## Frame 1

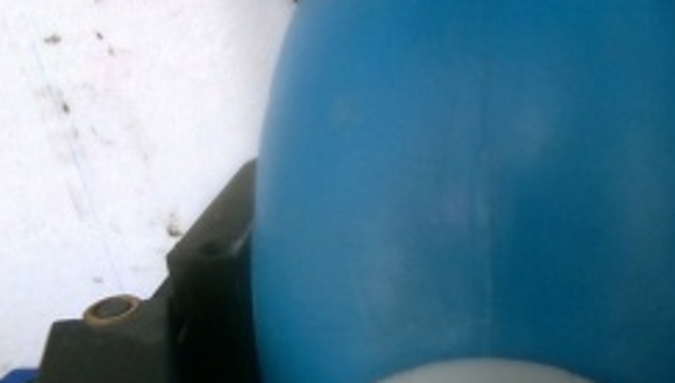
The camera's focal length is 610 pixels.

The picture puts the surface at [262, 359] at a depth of 3 in.
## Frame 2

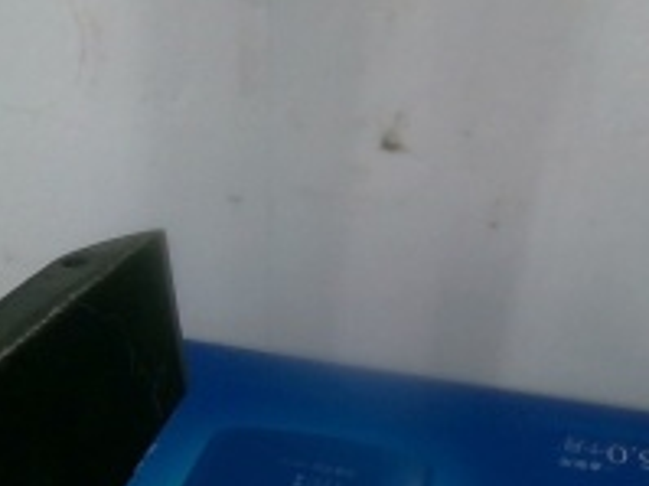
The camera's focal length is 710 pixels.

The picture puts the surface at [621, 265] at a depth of 9 in.
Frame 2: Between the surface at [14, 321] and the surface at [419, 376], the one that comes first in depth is the surface at [14, 321].
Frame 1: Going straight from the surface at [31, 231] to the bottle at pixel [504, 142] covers 13 in.
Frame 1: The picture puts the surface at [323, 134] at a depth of 3 in.
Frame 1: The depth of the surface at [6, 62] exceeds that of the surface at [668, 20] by 9 in.
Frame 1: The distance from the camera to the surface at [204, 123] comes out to 11 in.
